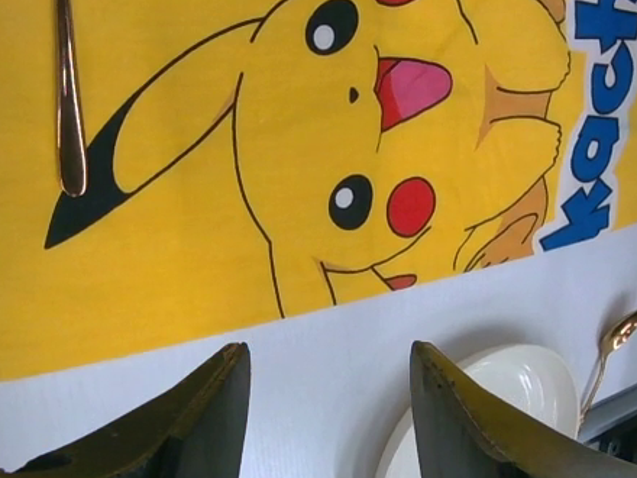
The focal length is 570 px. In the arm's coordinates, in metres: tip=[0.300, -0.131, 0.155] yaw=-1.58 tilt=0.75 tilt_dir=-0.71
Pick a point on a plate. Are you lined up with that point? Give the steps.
Plate: at (527, 375)
Where the gripper would land if it went straight down: (177, 244)
Gap right in the image ≈ 0.258 m
Gap up in the image ≈ -0.141 m
Image right, in the arm's axes = (cos(yaw), sin(yaw)) = (cos(-1.58), sin(-1.58)) = (-0.009, -1.000)
Image up, in the arm's axes = (-sin(yaw), cos(yaw)) = (1.000, -0.009)
Move = gap right × image right + gap up × image up = 0.258 × (-0.009, -1.000) + (-0.141) × (1.000, -0.009) = (-0.143, -0.257) m
Goal = tip + move = (0.300, -0.131) + (-0.143, -0.257) = (0.157, -0.388) m
Length of the move = √((-0.143)² + (-0.257)²) = 0.294 m
Lined up (within 0.02 m)? 0.294 ≥ 0.02, so no
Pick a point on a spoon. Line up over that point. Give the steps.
Spoon: at (621, 332)
Where the gripper would land if it went straight down: (177, 244)
Gap right in the image ≈ 0.368 m
Gap up in the image ≈ -0.129 m
Image right, in the arm's axes = (cos(yaw), sin(yaw)) = (cos(-1.58), sin(-1.58)) = (-0.009, -1.000)
Image up, in the arm's axes = (-sin(yaw), cos(yaw)) = (1.000, -0.009)
Move = gap right × image right + gap up × image up = 0.368 × (-0.009, -1.000) + (-0.129) × (1.000, -0.009) = (-0.132, -0.367) m
Goal = tip + move = (0.300, -0.131) + (-0.132, -0.367) = (0.168, -0.498) m
Length of the move = √((-0.132)² + (-0.367)²) = 0.390 m
Already lined up (within 0.02 m)? 0.390 ≥ 0.02, so no
